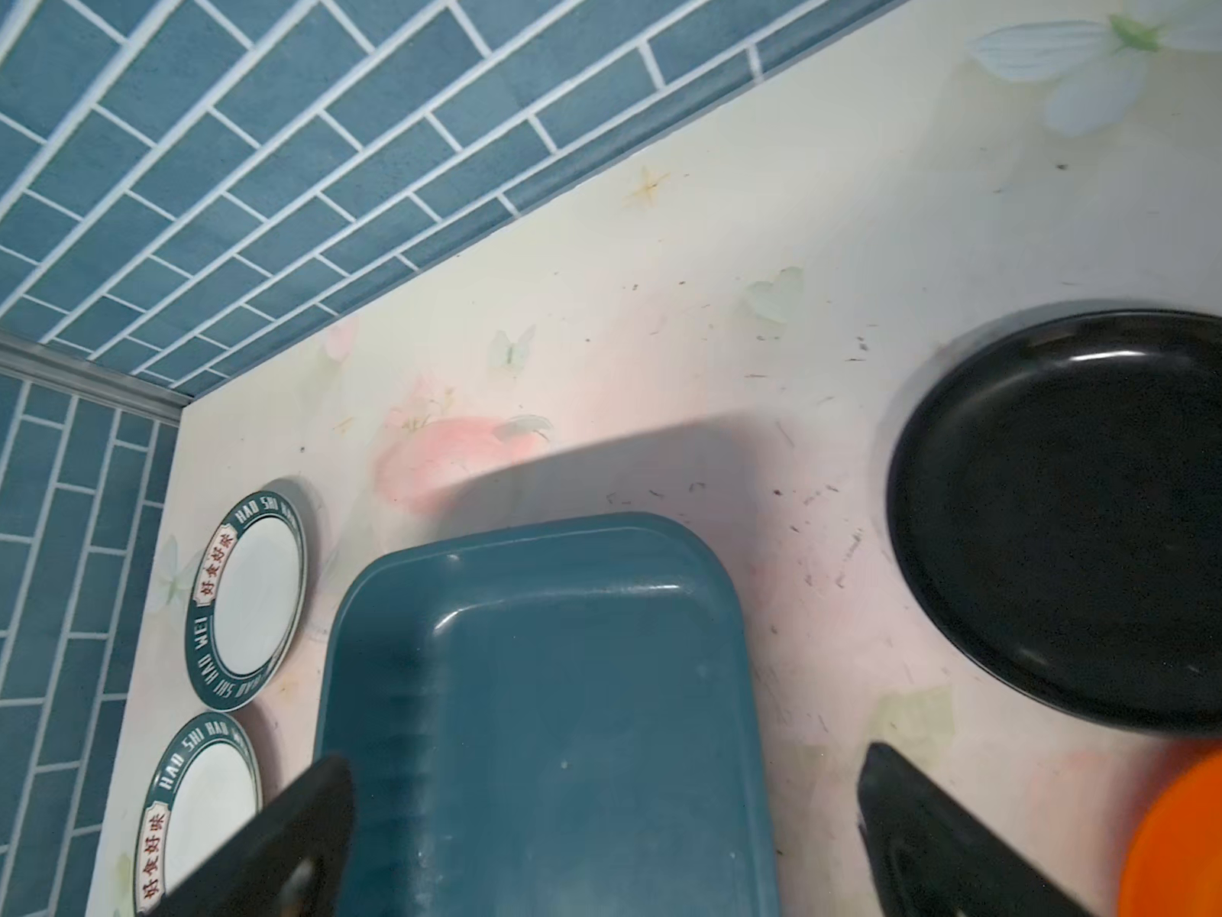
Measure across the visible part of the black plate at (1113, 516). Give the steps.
Physical span: about 15.3 cm
Opposite edges: (1102, 308), (1102, 724)
Span in pixels = 724 - 308 = 416 px
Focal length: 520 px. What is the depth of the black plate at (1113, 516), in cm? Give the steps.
Depth = focal length * physical span / span in pixels = 520 * 15.3 / 416 = 19.1 cm
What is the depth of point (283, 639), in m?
0.438
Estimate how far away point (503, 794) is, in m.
0.306
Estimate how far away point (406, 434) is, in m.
0.437
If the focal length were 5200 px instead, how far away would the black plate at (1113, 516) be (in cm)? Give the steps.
Depth = focal length * physical span / span in pixels = 5200 * 15.3 / 416 = 191.2 cm
